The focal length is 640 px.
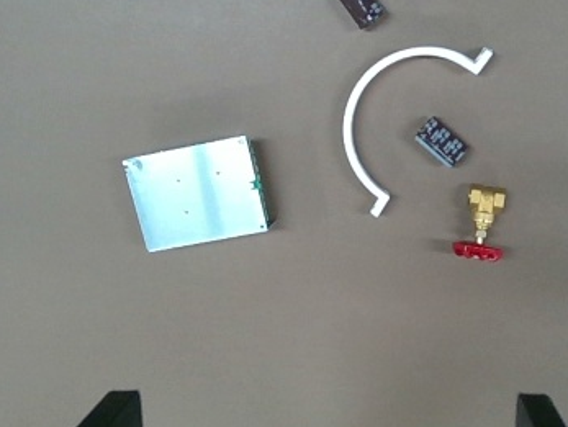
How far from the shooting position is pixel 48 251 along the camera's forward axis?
2.428 ft

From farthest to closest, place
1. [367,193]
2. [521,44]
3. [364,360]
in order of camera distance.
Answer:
[364,360]
[367,193]
[521,44]

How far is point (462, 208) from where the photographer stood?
2.105ft

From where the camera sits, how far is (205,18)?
0.646 metres

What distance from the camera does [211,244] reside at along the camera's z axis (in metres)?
0.703

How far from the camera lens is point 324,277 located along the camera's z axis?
2.256 feet

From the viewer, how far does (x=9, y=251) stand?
74.9 centimetres

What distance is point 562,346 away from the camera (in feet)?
2.150

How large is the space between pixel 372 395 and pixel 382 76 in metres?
0.351

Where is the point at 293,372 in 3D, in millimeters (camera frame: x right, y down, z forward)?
(13, 177, 720)

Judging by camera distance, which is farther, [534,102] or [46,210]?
[46,210]

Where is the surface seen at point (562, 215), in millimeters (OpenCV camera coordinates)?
(286, 2, 623)

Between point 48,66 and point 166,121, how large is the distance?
0.135m

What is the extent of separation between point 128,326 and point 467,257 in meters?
0.384

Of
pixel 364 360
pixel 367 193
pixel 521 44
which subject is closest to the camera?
pixel 521 44

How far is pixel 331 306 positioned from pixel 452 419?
0.188 m

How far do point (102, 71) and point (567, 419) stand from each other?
24.60 inches

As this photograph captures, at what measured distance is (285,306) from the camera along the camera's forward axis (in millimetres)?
704

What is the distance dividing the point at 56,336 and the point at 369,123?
43.1cm

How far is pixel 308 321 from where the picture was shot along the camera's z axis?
2.306 feet

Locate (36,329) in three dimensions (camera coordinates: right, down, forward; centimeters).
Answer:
(-27.7, 13.1, 76.6)

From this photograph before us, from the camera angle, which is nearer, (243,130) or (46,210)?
(243,130)
